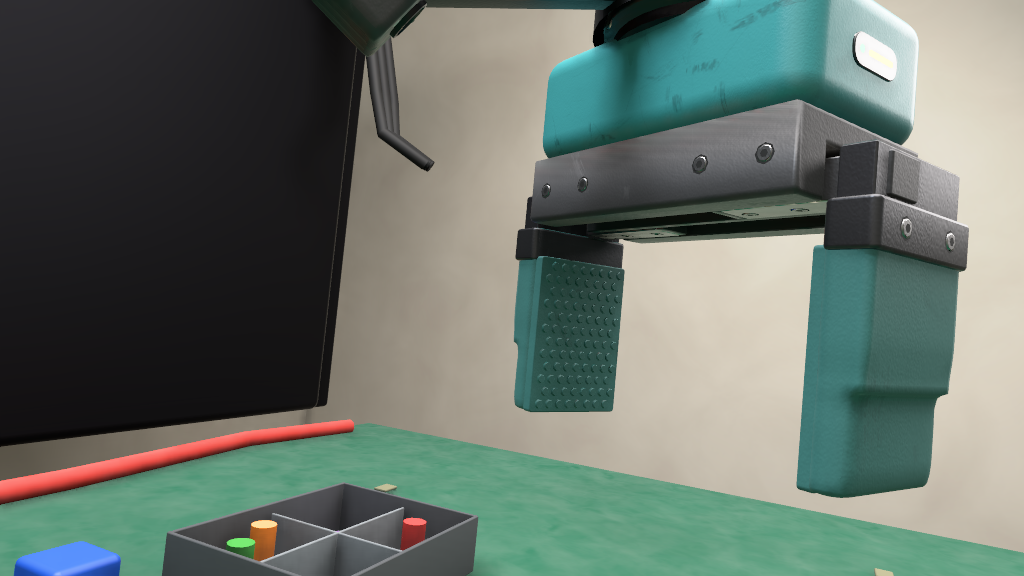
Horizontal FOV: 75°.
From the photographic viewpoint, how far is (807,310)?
2023 mm

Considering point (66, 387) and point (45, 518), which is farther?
point (66, 387)

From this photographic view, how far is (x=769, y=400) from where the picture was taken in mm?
2048

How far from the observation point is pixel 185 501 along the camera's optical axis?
642 mm

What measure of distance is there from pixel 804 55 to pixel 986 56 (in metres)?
2.239

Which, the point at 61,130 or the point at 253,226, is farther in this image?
the point at 253,226

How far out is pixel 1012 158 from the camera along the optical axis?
183.3 centimetres

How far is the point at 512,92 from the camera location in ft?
8.262

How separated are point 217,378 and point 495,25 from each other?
6.035ft

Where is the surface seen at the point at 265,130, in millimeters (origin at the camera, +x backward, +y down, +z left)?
(-1323, -314, 491)

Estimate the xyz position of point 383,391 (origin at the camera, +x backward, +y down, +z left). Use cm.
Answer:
(-266.2, 41.5, 51.5)

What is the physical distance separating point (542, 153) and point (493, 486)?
1.797 m

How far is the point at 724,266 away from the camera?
213.7 cm

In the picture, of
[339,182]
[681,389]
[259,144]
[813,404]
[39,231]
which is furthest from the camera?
[681,389]

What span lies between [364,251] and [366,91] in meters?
0.686

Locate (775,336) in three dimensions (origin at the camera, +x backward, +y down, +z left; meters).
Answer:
(-2.056, 0.150, -0.816)

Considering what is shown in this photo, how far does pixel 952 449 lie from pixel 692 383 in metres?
0.721

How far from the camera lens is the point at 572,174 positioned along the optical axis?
200 mm

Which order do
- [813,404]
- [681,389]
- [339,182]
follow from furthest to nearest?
[681,389] > [339,182] > [813,404]

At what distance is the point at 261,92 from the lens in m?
1.307

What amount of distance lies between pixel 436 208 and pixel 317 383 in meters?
1.240

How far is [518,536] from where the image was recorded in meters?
0.637

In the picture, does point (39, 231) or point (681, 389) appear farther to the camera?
point (681, 389)
